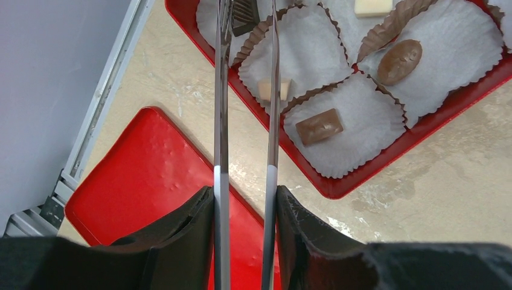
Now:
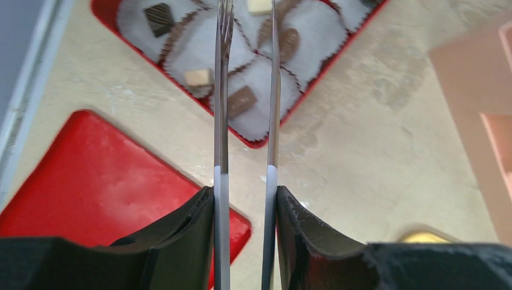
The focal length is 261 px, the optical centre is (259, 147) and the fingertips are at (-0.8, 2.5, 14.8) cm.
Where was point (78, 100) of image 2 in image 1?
[149, 96]
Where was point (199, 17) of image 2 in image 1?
[288, 16]
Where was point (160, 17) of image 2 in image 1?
[243, 14]
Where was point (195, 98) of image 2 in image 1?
[266, 112]
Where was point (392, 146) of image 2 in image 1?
out of view
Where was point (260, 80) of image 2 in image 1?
[352, 104]
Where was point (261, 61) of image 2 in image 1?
[359, 79]
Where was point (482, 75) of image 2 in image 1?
out of view
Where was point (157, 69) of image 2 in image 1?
[231, 73]
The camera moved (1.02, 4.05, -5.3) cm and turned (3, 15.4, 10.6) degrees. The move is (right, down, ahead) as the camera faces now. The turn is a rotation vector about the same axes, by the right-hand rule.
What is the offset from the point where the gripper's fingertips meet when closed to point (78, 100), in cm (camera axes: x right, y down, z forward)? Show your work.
Match in image 1: (149, 96)
Lens distortion: small
Corrected for the turn = (149, 96) rotated by (-3, -15.4, -10.6) degrees = (47, 134)
Disparity in y = 134 − 100 = 34 px
Pixels from centre = 134 − 147 = -13 px
Depth = (focal length × move down − pixels from centre × move ahead) / disparity = (261 × 4.05 − (-13) × (-5.3)) / 34 = (1057.05 − 68.9) / 34 = 988.15 / 34 = 29.1 cm
Right of the camera ≈ -20.5 cm
Down from the camera ≈ -5.3 cm
From the fingertips = (right, down, depth) − fingertips = (-20.5, -5.3, 29.1) − (-0.8, 2.5, 14.8) = (-19.7, -7.8, 14.3) cm
Would closing now pinch that exact spot? no
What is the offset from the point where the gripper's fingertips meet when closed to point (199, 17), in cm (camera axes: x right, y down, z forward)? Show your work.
Match in image 1: (288, 16)
Lens distortion: small
Corrected for the turn = (288, 16) rotated by (-3, -15.4, -10.6) degrees = (195, 34)
Disparity in y = 34 − 17 = 17 px
Pixels from centre = 34 − 147 = -113 px
Depth = (focal length × move down − pixels from centre × move ahead) / disparity = (261 × 4.05 − (-113) × (-5.3)) / 17 = (1057.05 − 598.9) / 17 = 458.15 / 17 = 26.9 cm
Right of the camera ≈ -6.3 cm
Down from the camera ≈ -13.6 cm
From the fingertips = (right, down, depth) − fingertips = (-6.3, -13.6, 26.9) − (-0.8, 2.5, 14.8) = (-5.5, -16.1, 12.1) cm
Would closing now pinch that exact spot? no
